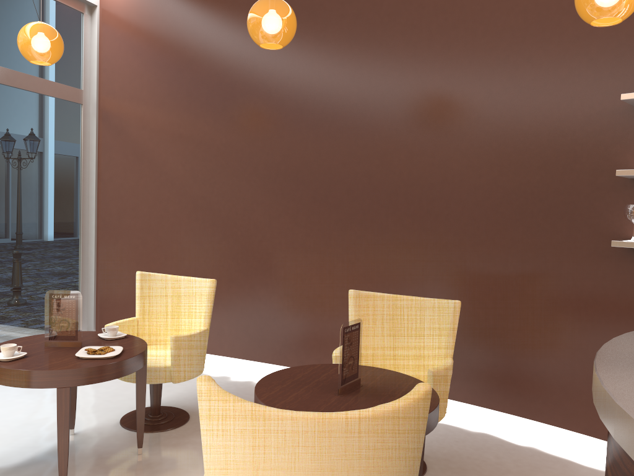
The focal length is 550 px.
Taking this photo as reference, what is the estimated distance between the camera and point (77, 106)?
5485mm

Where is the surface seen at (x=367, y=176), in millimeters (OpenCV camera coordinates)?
(419, -506, 4555)

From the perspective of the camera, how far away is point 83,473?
3.11m

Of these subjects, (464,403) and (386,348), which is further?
(464,403)

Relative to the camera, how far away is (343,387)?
258 cm

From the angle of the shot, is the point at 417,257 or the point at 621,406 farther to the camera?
the point at 417,257

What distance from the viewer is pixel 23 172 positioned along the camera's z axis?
16.1 feet

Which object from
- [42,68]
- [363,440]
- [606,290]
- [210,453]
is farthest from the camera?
[42,68]

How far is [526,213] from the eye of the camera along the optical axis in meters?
3.87

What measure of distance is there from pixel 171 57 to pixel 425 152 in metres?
2.69

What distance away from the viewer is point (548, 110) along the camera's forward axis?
3.76m

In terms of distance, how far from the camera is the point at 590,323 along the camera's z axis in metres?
3.61

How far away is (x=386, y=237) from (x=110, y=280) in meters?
2.97

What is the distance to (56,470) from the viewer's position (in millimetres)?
3128

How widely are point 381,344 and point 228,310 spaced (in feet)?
6.59

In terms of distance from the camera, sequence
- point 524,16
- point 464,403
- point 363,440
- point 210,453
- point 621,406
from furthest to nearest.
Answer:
point 464,403 → point 524,16 → point 210,453 → point 363,440 → point 621,406

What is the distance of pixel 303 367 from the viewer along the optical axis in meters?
2.98

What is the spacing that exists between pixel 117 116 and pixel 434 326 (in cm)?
389

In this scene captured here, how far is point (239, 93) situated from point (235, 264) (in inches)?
62.4

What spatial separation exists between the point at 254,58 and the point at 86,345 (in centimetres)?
295

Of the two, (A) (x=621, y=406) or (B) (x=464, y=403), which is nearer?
(A) (x=621, y=406)

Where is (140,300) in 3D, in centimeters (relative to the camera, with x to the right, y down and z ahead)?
(-133, 47, 414)

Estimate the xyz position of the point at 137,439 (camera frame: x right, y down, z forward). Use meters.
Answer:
(-1.09, 1.22, 3.35)
